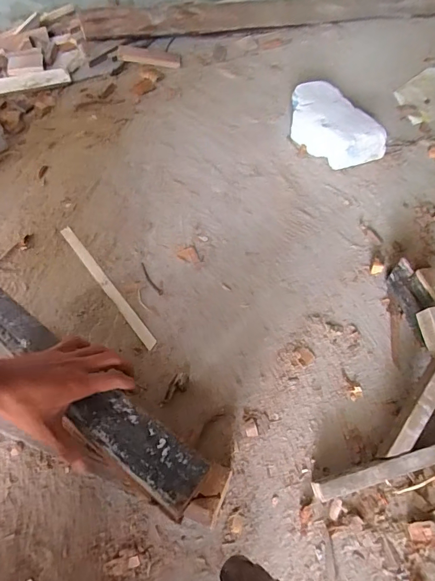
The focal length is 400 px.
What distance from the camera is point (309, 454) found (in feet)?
1.630

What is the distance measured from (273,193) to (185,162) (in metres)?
0.191

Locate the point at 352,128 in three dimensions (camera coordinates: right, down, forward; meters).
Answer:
(0.261, -0.312, 0.762)

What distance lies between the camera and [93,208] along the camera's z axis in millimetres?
717

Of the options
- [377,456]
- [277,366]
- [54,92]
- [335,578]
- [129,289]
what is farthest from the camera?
[54,92]

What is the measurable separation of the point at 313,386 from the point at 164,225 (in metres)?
0.366

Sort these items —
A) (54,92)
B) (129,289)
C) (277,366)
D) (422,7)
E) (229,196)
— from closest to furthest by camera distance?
(277,366), (129,289), (229,196), (54,92), (422,7)

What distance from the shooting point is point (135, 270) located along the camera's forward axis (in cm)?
64.2

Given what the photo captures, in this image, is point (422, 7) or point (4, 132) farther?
point (422, 7)

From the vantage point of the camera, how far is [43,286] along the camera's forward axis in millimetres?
625

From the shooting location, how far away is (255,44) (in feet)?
3.480

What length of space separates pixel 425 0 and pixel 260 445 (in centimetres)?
138.4

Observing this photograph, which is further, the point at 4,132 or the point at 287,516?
the point at 4,132

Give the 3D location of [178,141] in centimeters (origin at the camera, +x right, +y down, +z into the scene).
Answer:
(-8.2, -31.4, 83.2)

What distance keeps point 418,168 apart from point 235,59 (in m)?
0.545

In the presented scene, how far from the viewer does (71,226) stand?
0.691 metres

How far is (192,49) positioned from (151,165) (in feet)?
1.479

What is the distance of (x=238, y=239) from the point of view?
67.7 centimetres

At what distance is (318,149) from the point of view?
0.802m

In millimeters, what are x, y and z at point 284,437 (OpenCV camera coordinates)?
(85, 188, 506)

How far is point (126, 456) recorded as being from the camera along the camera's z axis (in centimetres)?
40.6

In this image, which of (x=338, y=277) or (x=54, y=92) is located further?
(x=54, y=92)

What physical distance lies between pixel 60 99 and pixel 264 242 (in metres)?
0.597
